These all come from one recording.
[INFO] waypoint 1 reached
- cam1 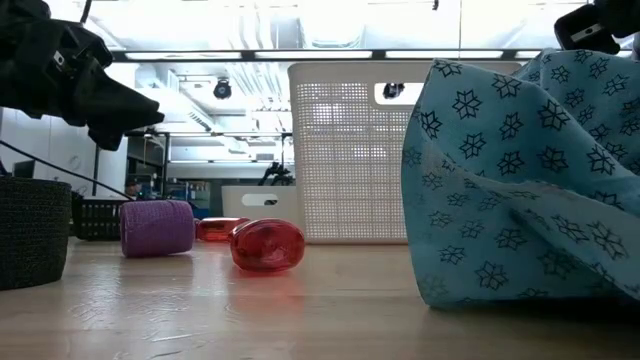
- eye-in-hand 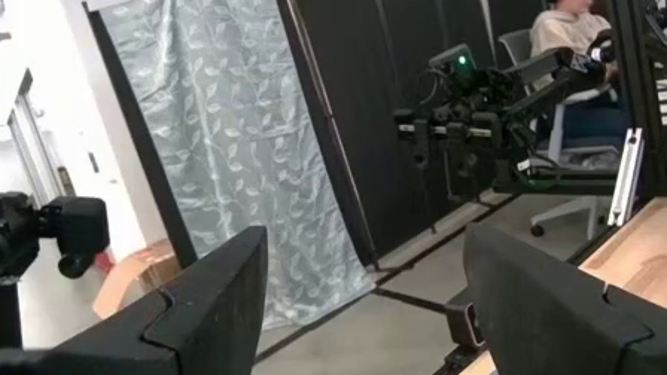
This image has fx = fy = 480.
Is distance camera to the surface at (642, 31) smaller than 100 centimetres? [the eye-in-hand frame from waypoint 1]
yes
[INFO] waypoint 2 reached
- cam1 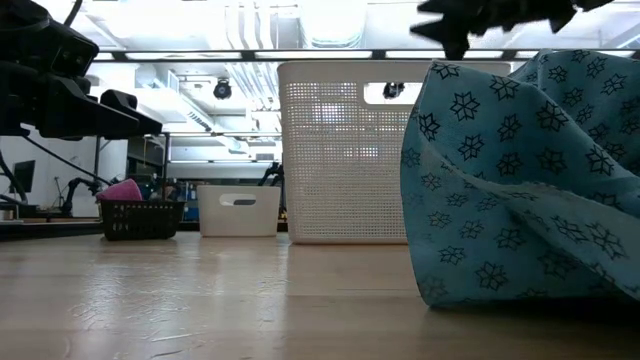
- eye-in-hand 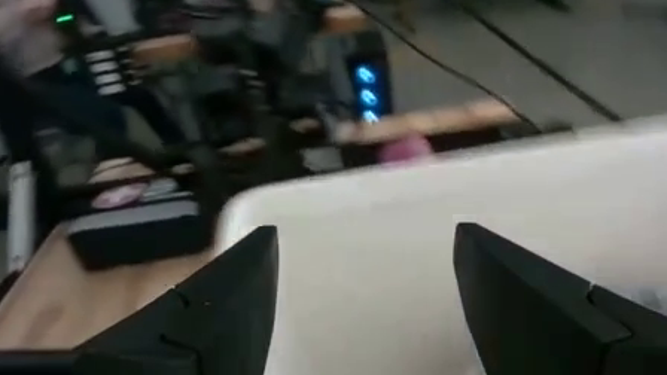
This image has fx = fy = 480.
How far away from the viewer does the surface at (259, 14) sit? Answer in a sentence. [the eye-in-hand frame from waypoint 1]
Along the camera's viewing axis, the surface at (259, 14) is 256.5 centimetres out.
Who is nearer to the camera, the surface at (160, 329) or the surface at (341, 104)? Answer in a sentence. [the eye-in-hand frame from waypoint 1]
Looking at the surface at (160, 329) and the surface at (341, 104), the camera sits closer to the surface at (160, 329).
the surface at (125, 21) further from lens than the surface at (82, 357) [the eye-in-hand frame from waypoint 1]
yes
